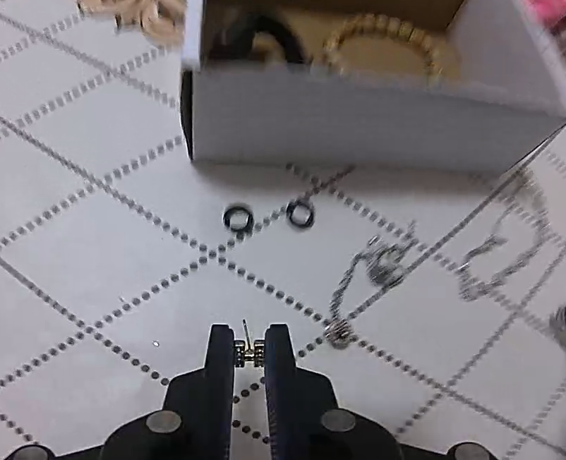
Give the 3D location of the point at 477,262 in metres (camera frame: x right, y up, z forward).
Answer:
(0.104, -0.017, 0.214)

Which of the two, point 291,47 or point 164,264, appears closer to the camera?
point 164,264

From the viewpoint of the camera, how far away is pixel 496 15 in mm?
216

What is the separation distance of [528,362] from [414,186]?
11.6cm

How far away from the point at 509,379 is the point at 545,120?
13.0 cm

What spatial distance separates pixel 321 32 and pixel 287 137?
0.331 ft

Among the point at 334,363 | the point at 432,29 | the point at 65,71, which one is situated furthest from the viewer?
the point at 432,29

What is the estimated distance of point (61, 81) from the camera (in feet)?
0.671

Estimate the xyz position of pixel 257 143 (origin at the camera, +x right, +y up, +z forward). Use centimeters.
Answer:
(-1.1, 3.8, 18.9)

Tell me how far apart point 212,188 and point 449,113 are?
0.113 metres

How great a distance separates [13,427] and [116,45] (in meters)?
0.207

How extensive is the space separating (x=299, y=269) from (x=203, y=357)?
0.189 ft

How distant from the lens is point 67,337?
0.164 metres

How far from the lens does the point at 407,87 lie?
154 mm

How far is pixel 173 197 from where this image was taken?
0.639 feet

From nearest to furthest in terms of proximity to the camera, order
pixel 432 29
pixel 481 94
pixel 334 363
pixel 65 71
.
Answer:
pixel 481 94
pixel 334 363
pixel 65 71
pixel 432 29

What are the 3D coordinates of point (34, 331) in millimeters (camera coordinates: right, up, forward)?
(-106, -45, 162)

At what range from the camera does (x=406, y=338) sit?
193mm

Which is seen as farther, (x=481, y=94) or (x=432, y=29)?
(x=432, y=29)

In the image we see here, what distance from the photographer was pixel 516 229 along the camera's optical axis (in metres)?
0.227

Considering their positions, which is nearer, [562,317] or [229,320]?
[229,320]

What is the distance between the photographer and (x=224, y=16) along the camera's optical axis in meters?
0.235

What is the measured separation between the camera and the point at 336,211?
20.8cm
